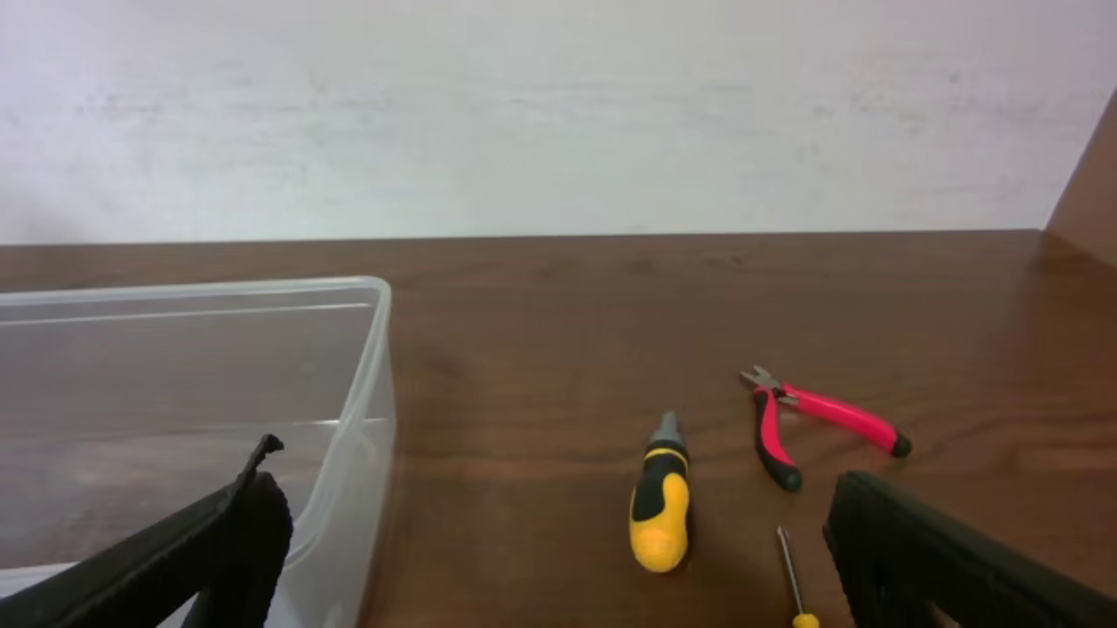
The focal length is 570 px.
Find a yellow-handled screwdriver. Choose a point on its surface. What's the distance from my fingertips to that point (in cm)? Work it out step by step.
Where the fingertips would meet: pixel (552, 519), depth ≈ 9.5 cm
Yellow-handled screwdriver: pixel (660, 494), depth ≈ 27.3 cm
Forward = object depth - fingertip depth = 27.3 - 9.5 = 17.8 cm
Right of the fingertips ≈ 5.2 cm
Down from the fingertips ≈ 5.4 cm
Straight-line distance = sqrt(forward^2 + right^2 + down^2) = sqrt(17.8^2 + 5.2^2 + 5.4^2) = 19.3 cm
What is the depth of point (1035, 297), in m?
0.491
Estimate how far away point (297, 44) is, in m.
0.505
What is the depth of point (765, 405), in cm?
36.2
